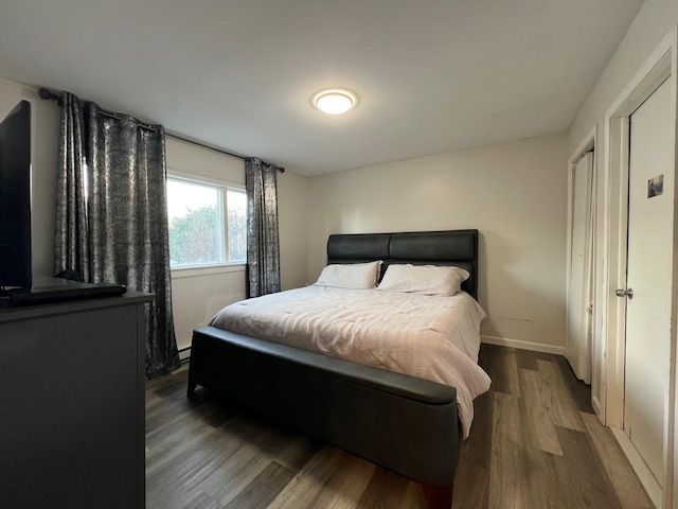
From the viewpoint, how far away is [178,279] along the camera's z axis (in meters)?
2.89

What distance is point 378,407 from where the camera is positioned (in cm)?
137

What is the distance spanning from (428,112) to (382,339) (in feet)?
6.39

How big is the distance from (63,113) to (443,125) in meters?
3.11

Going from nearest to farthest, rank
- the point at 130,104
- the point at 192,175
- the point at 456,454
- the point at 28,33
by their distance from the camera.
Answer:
1. the point at 456,454
2. the point at 28,33
3. the point at 130,104
4. the point at 192,175

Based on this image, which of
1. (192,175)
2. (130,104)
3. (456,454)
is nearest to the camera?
(456,454)

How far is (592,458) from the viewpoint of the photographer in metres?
1.50

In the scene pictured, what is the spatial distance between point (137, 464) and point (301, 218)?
3850 mm

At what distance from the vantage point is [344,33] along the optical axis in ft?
4.84

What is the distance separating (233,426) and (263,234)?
2.31 meters

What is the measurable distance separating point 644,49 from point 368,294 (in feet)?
7.82

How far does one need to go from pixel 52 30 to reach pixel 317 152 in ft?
7.50

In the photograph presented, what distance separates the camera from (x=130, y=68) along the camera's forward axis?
5.79 feet

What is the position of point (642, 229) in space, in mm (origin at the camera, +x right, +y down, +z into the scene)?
(1652, -135, 1489)

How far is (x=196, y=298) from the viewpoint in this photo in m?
3.05

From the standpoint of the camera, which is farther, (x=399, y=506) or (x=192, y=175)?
(x=192, y=175)

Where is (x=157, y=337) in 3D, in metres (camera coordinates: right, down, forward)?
(-1.71, 0.78, 2.58)

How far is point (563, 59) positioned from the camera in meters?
1.71

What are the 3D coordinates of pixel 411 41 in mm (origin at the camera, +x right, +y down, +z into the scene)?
(407, -1191, 1534)

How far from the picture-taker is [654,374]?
1.36 m

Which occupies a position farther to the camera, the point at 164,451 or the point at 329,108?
the point at 329,108

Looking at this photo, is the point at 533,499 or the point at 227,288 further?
the point at 227,288

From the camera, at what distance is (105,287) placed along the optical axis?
31.9 inches
